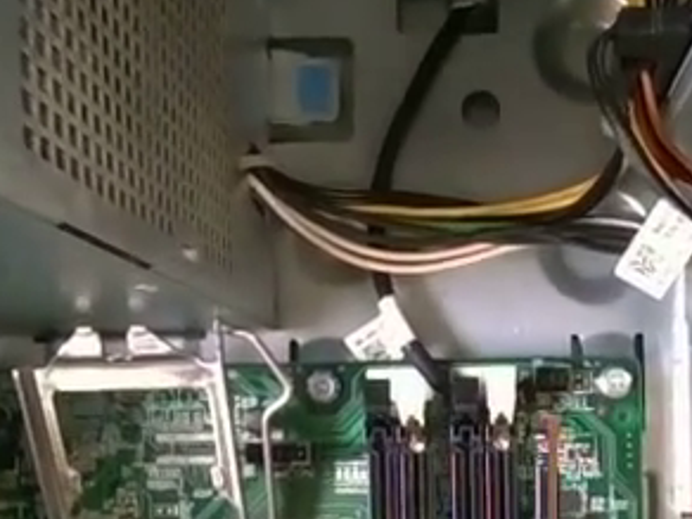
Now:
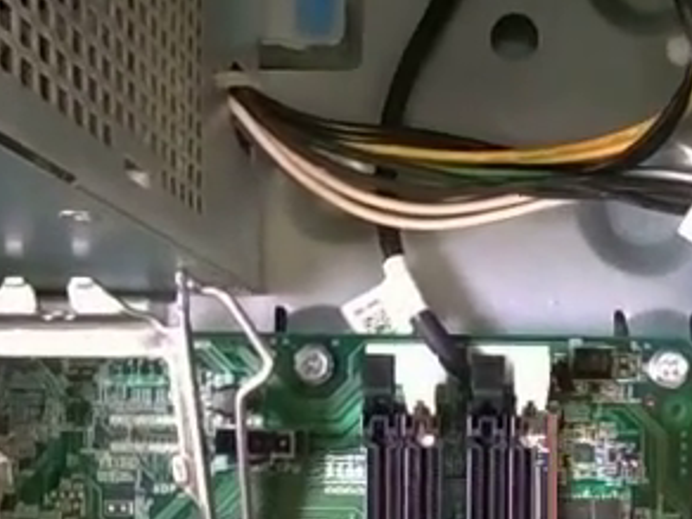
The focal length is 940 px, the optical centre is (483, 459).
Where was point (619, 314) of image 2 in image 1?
[575, 337]
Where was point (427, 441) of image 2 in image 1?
[418, 448]
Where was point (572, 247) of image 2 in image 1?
[534, 282]
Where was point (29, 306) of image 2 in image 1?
[95, 350]
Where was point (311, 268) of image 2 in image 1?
[317, 307]
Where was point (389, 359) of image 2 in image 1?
[385, 382]
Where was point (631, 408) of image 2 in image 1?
[586, 415]
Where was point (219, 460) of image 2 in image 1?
[248, 469]
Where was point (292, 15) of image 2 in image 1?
[295, 97]
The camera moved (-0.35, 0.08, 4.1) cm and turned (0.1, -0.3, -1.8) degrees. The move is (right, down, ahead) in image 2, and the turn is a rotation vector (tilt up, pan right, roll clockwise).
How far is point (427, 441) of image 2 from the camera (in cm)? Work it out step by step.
Match in image 1: (418, 448)
Lens distortion: small
With the camera's turn undone = (418, 448) rotated by (-0.1, 0.3, 1.8) degrees = (423, 448)
Shift in y = 448 − 441 = 7 px, too small to triangulate
Depth ≈ 18.4 cm
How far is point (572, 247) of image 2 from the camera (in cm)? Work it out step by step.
Match in image 1: (534, 282)
Lens distortion: small
With the camera's turn undone = (534, 282) rotated by (-0.1, 0.3, 1.8) degrees = (544, 285)
Shift in y = 285 − 247 = 38 px
Pixels from centre = 285 − 459 = -174 px
Depth = (focal length × move down − pixels from centre × move ahead) ÷ shift = (940 × 0.08 − (-174) × 4.1) ÷ 38 = (75.2 − (-713.4)) ÷ 38 = 788.6 ÷ 38 = 20.8 cm
